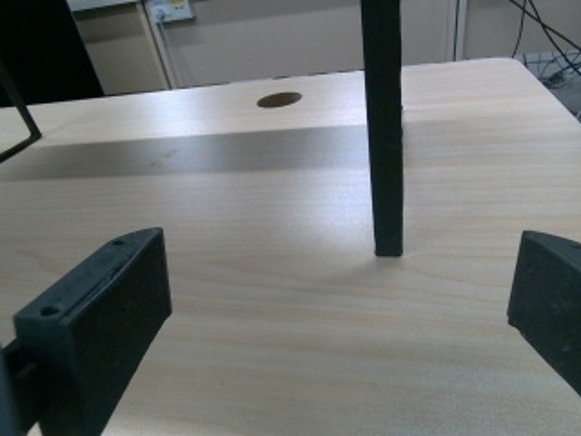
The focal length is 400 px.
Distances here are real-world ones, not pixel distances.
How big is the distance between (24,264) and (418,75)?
279 millimetres

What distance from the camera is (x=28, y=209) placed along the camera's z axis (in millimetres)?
202

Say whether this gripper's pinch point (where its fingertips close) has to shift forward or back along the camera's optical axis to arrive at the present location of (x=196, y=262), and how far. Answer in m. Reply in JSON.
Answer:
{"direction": "forward", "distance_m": 0.034}

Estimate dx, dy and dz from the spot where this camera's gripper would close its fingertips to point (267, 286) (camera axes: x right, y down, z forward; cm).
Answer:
(-1.9, 1.6, 1.8)

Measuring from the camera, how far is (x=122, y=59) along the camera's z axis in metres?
1.172

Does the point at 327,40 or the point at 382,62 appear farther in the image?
the point at 327,40

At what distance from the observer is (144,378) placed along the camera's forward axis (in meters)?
0.106

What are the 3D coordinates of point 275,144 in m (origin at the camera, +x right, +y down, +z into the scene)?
(-0.009, -0.042, 0.226)

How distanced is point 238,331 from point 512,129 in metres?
0.174

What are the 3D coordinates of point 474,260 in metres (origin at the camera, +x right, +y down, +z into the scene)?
(0.059, 0.014, 0.125)

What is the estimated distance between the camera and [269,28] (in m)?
1.075

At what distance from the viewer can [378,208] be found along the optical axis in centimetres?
12.0

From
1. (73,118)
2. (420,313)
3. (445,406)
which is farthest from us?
(73,118)

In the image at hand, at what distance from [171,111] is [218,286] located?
0.706ft

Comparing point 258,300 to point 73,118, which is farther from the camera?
point 73,118

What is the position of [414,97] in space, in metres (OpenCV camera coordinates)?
(0.083, -0.080, 0.260)

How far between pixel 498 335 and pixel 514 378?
1.3 centimetres

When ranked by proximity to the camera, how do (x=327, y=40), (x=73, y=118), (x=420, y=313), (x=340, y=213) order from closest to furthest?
(x=420, y=313) < (x=340, y=213) < (x=73, y=118) < (x=327, y=40)

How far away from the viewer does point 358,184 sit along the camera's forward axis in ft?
0.577

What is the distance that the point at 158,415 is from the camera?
97 mm

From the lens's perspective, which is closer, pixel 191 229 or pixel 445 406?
pixel 445 406

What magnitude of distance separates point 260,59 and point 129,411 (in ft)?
3.744

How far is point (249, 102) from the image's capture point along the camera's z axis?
0.981 ft

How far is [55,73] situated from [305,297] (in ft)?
3.301

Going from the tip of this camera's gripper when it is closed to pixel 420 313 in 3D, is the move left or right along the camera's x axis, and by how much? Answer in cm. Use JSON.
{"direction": "right", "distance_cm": 2.5}

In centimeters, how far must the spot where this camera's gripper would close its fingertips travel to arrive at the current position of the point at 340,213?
4.8

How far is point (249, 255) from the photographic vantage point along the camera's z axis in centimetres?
14.5
